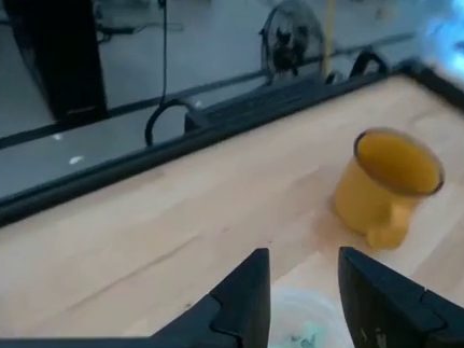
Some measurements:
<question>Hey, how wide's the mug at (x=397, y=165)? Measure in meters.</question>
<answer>0.087</answer>
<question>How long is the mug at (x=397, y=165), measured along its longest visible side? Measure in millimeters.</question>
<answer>141</answer>
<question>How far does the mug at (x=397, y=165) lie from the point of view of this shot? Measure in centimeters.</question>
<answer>46.5</answer>
